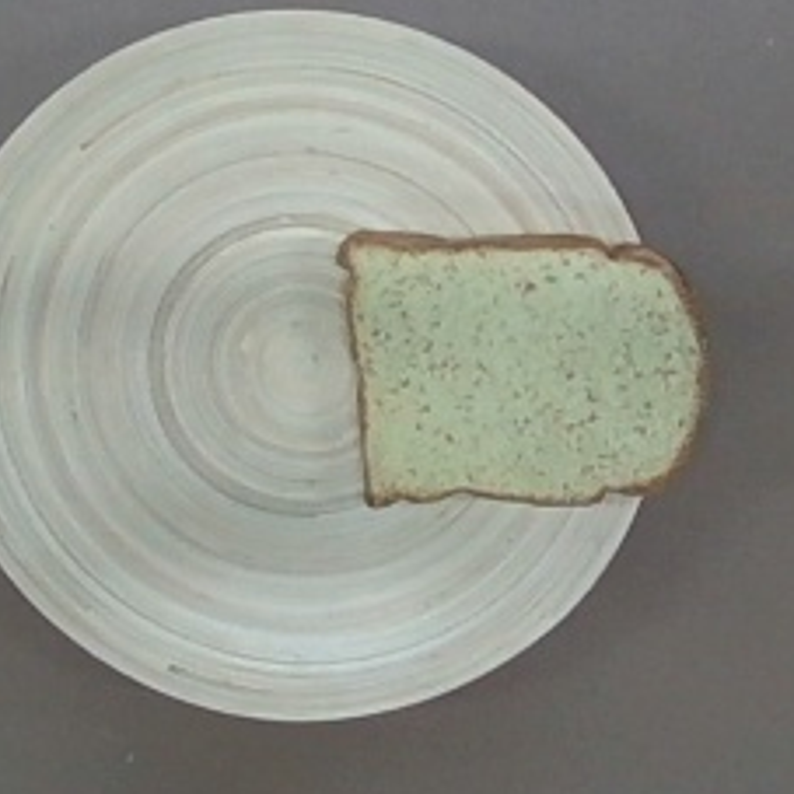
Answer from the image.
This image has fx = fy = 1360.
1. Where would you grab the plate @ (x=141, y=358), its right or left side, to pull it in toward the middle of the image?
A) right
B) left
A)
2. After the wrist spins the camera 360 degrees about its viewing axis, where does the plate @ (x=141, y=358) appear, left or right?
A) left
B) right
A)
